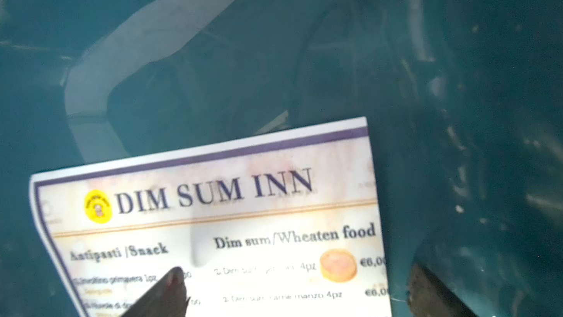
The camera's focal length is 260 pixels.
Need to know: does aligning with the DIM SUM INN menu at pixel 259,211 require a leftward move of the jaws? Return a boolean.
true

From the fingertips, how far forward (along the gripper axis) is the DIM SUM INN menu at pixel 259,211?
Roughly 13 mm ahead of the tips.

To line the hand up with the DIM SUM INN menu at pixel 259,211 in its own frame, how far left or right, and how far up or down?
It's 14 mm left and 21 mm up in the gripper's frame.

